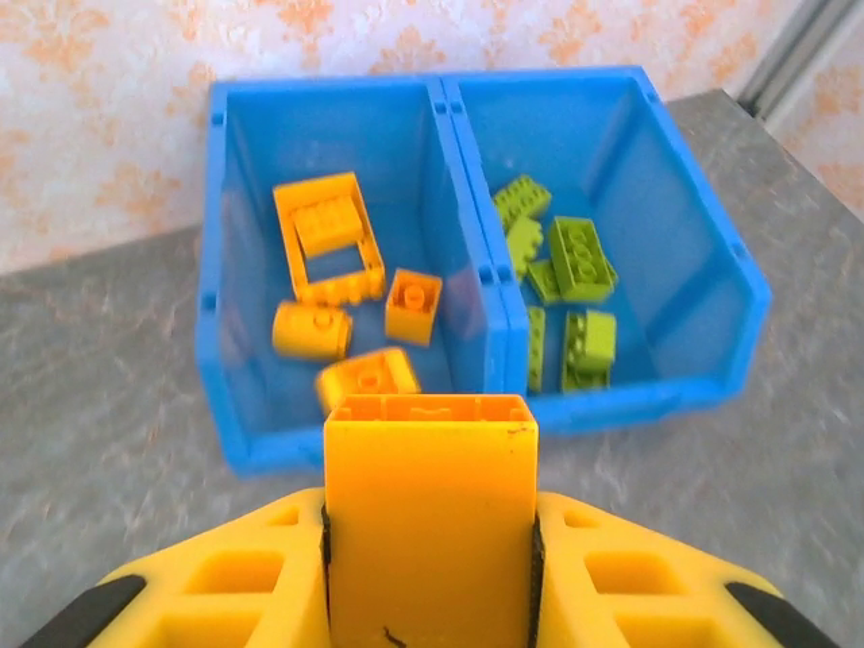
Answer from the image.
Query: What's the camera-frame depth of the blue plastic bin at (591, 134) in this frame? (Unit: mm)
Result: 423 millimetres
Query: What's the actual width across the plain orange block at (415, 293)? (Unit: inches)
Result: 1.3 inches
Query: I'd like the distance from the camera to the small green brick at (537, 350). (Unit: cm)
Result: 37.4 centimetres
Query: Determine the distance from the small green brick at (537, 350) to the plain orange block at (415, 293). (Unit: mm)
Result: 96 millimetres
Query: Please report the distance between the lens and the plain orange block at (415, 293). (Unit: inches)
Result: 14.1 inches
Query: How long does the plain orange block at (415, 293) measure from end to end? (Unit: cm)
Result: 4.9 centimetres
